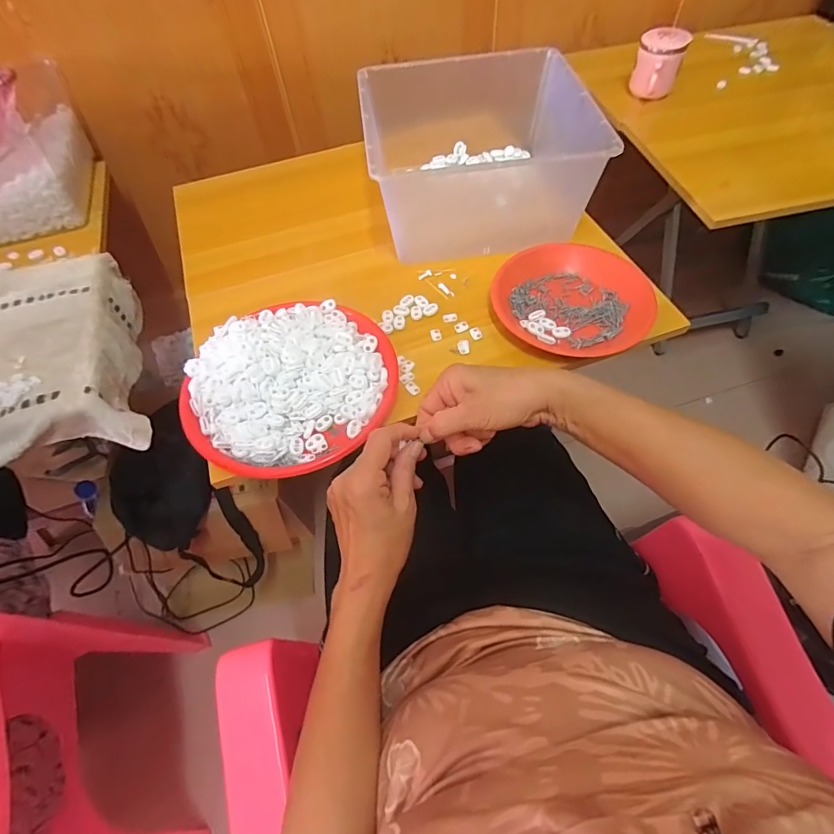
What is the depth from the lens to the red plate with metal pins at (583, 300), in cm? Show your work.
Edges: (490, 300), (657, 300)
Physical size across the view ≈ 21.2 cm
Size in the image = 657 - 490 = 167 px
Focal length ≈ 460 px
Distance = focal length × physical size / size in the image = 460 × 21.2 / 167 = 58.4 cm
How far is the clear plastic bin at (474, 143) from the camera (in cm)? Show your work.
Edges: (368, 173), (623, 145)
Physical size across the view ≈ 36.7 cm
Size in the image = √((623 - 368)² + (173 - 145)²) = 257 px
Distance = focal length × physical size / size in the image = 460 × 36.7 / 257 = 65.7 cm
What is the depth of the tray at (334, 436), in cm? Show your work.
Edges: (189, 444), (394, 349)
Physical size across the view ≈ 26.2 cm
Size in the image = √((394 - 189)² + (444 - 349)²) = 226 px
Distance = focal length × physical size / size in the image = 460 × 26.2 / 226 = 53.3 cm
